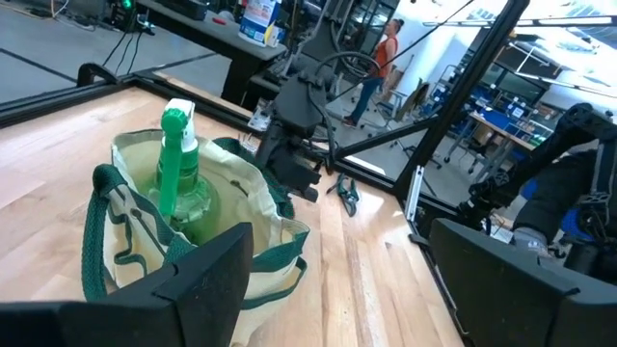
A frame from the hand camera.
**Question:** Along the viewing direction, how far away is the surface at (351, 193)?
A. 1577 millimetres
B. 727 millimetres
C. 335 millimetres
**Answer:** B. 727 millimetres

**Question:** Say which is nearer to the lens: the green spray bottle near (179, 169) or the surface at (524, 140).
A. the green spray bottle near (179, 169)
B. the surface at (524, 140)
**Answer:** A. the green spray bottle near (179, 169)

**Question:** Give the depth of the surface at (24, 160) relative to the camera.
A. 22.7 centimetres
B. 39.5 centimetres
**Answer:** B. 39.5 centimetres

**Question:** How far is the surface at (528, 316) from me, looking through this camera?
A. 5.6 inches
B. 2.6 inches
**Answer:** B. 2.6 inches

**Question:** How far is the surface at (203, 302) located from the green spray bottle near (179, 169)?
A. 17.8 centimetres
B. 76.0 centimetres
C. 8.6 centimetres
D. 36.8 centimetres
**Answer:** A. 17.8 centimetres

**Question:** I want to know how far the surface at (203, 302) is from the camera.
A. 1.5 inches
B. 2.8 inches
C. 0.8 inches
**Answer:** B. 2.8 inches

